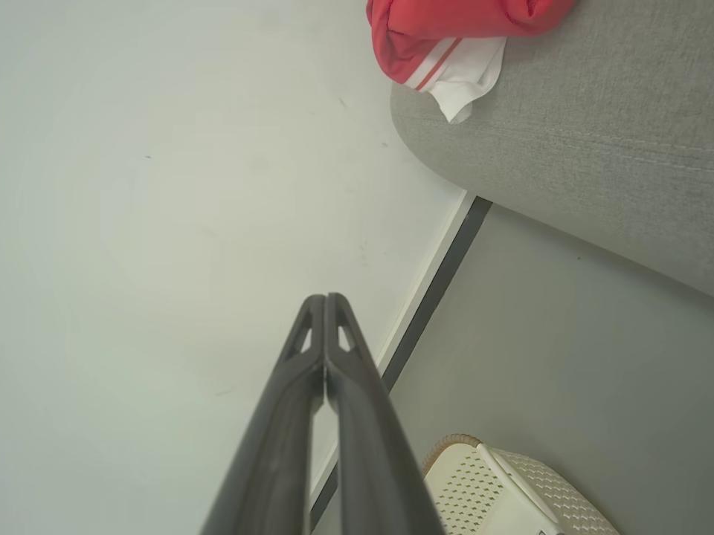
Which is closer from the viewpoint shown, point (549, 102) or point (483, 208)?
point (549, 102)

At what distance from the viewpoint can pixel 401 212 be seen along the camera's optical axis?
2.164 ft

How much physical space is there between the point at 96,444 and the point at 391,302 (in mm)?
627

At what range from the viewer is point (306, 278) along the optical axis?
65.4cm

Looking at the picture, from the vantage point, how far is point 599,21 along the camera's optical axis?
187 mm

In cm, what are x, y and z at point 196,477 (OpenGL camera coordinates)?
(-34.1, -45.0, -75.8)

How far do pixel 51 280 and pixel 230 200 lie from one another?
0.295 m

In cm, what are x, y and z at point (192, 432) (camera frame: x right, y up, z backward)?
(-32.7, -32.9, -70.9)

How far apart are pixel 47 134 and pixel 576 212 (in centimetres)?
60.5

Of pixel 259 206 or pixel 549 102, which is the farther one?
pixel 259 206

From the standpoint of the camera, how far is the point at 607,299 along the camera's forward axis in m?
0.479

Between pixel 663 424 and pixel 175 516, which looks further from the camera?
pixel 175 516

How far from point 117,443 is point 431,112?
0.787m

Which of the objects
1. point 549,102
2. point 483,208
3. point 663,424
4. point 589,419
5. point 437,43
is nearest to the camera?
point 549,102

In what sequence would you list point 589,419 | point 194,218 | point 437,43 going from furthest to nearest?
point 194,218 > point 589,419 > point 437,43

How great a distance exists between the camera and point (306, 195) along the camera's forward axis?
59.2 cm

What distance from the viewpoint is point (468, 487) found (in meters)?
0.518

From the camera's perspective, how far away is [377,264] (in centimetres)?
69.0

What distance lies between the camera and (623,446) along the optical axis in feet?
1.374

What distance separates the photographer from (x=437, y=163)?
436 mm

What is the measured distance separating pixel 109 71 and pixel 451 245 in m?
0.611

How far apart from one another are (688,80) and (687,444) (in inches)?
15.43

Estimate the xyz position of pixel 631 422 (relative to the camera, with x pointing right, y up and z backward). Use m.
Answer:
(0.310, -0.176, -0.420)
